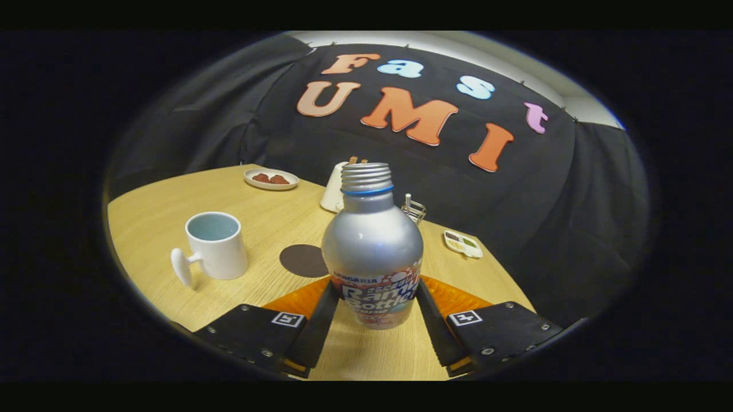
1. Find the silver bottle. Give the pixel, then the depth in millimeters.
[372, 246], 95 mm
2. closest to cam between the surface at [255, 249] and the surface at [434, 291]?
the surface at [434, 291]
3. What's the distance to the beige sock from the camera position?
not in view
4. Point to a dark round coaster, then give the depth in millimeters.
[302, 260], 303 mm
5. Guess how far the white cone-shaped holder is from the lens.
~544 mm
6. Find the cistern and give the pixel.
no cistern visible
7. I need to know which of the surface at [450, 265] and the surface at [350, 87] is farther from the camera.
the surface at [350, 87]
